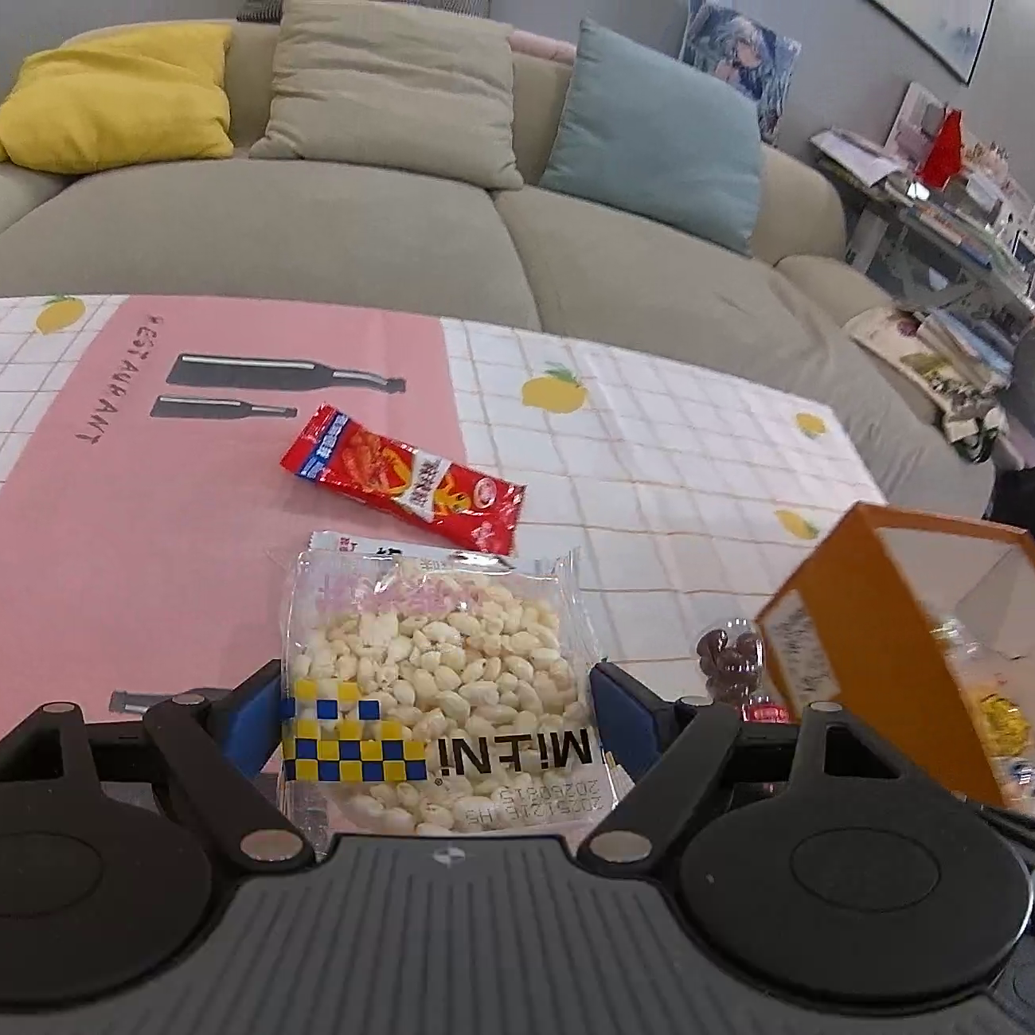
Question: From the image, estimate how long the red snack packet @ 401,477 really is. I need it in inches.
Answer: 5.5

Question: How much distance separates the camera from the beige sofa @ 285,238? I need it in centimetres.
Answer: 57.7

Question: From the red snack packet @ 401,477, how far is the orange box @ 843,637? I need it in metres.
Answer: 0.268

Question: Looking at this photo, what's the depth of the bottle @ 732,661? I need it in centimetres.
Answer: 19.5

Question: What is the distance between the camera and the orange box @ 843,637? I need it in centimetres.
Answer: 26.2

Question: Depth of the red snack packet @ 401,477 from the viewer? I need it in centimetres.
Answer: 34.8

